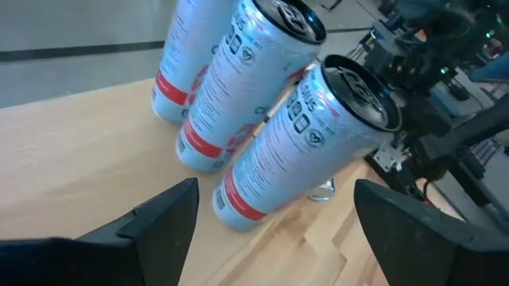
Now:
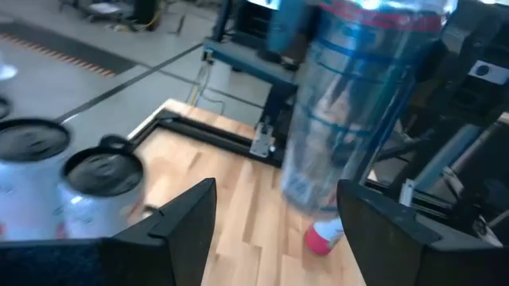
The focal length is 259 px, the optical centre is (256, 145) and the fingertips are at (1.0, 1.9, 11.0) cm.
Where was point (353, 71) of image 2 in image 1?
out of view
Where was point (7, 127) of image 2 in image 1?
out of view
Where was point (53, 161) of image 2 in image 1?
[306, 51]
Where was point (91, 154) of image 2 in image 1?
[346, 64]
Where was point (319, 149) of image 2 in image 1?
out of view
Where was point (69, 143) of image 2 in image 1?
[323, 40]
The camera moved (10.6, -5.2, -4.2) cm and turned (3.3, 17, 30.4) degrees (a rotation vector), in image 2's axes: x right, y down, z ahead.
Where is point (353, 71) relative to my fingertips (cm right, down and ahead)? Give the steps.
Same point in image 1: out of view, so can't triangulate
Depth by eye: about 11.8 cm
Right of the camera = (x - centre x) * depth / focal length = (353 - 256) * 11.8 / 259 = 4.4 cm
Down from the camera = (y - centre y) * depth / focal length = (71 - 145) * 11.8 / 259 = -3.4 cm
From the fingertips = (right, down, depth) - fingertips = (4.4, -3.4, 11.8) - (1.0, 1.9, 11.0) = (3.4, -5.3, 0.8) cm
Would closing now pinch that exact spot? no
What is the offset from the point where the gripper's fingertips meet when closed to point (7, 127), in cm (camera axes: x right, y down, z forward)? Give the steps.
Same point in image 1: out of view, so can't triangulate
Depth by eye: about 19.2 cm
Right of the camera: about -18.7 cm
Down from the camera: about -1.4 cm
From the fingertips = (right, down, depth) - fingertips = (-18.7, -1.4, 19.2) - (1.0, 1.9, 11.0) = (-19.7, -3.3, 8.2) cm
Would closing now pinch that exact spot? no
